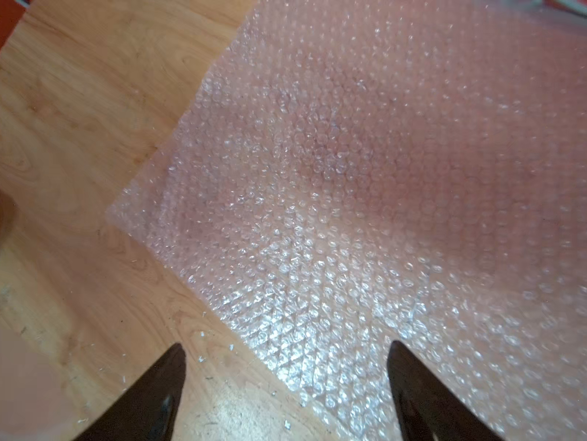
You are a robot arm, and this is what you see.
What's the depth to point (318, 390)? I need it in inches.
6.9 inches
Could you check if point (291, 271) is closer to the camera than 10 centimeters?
no
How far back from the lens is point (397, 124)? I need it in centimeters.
19.0 centimeters
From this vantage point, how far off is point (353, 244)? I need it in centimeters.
18.5 centimeters
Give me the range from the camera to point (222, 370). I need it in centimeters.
19.3 centimeters
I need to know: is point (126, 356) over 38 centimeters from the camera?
no
